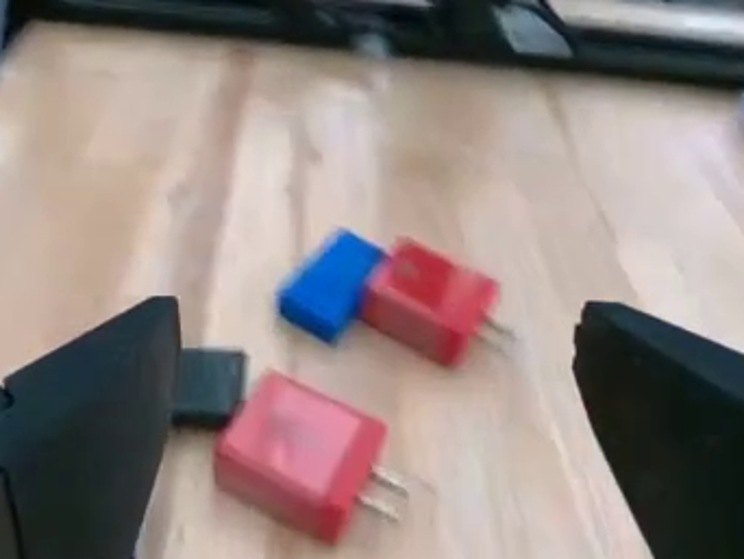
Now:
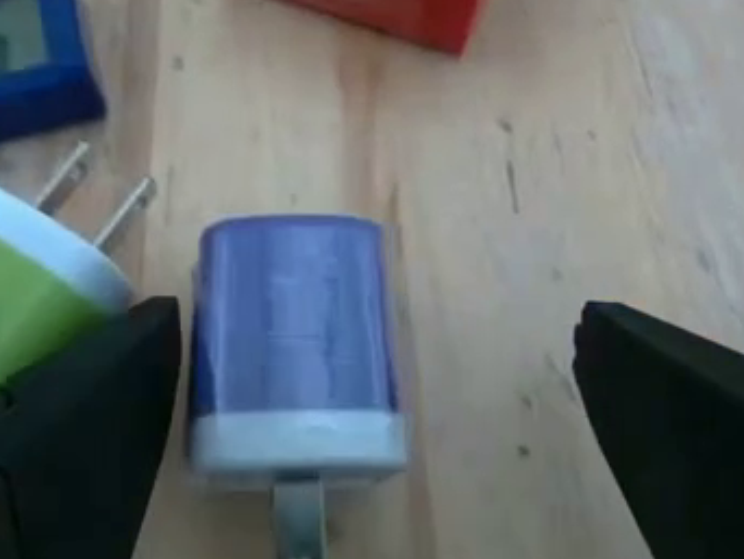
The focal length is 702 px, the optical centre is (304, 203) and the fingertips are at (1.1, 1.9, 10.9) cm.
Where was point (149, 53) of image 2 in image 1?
[165, 520]
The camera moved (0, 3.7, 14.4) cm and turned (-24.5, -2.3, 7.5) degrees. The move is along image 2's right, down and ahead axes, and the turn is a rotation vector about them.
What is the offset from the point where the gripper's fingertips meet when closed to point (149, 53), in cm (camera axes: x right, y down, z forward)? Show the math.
In image 1: (165, 520)
Lens distortion: small
Corrected for the turn = (165, 520) rotated by (24.5, 2.3, -7.5) degrees = (225, 212)
Shift in y = 212 − 53 = 159 px
Pixels from centre = 212 − 203 = 9 px
Depth = (focal length × move down − pixels from centre × move ahead) / shift = (702 × 3.7 − 9 × 14.4) / 159 = (2597.4 − 129.6) / 159 = 2467.8 / 159 = 15.5 cm
Right of the camera = (x − centre x) × depth / focal length = (149 − 304) × 15.5 / 702 = -3.4 cm
Down from the camera = (y − centre y) × depth / focal length = (53 − 203) × 15.5 / 702 = -3.3 cm
Offset = (right, down, depth) − fingertips = (-3.4, -3.3, 15.5) − (1.1, 1.9, 10.9) = (-4.5, -5.2, 4.6) cm
Would the fingertips close on that exact spot? no
